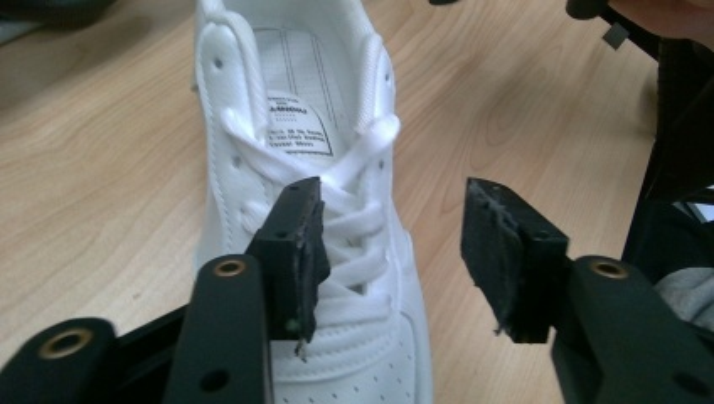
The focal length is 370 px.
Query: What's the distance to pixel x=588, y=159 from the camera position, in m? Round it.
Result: 0.30 m.
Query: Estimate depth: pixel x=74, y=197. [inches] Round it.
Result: 7 in.
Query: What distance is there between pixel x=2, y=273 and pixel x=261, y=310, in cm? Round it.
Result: 17 cm.
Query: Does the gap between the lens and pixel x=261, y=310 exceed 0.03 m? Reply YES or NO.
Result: YES.
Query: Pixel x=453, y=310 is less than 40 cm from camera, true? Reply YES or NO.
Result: YES.
